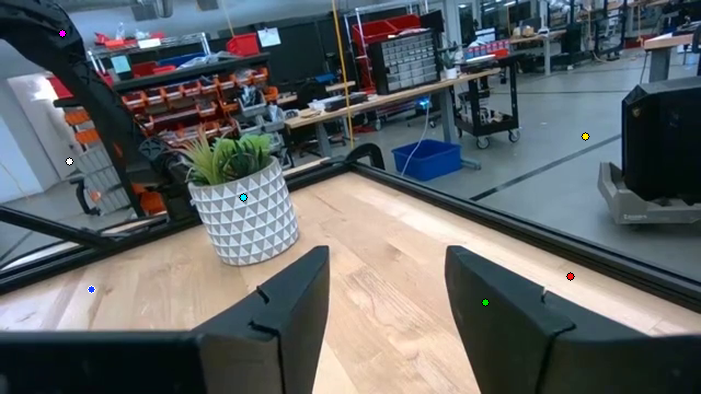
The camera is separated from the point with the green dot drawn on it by 79 millimeters.
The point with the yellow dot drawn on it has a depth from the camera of 2943 millimeters.
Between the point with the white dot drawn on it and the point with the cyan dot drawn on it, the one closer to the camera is the point with the cyan dot drawn on it.
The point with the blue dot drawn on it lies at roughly 533 millimeters from the camera.
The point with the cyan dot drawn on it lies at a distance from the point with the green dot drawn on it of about 419 millimeters.
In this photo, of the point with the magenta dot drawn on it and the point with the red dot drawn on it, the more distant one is the point with the magenta dot drawn on it.
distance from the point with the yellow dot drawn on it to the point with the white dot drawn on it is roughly 6051 millimeters
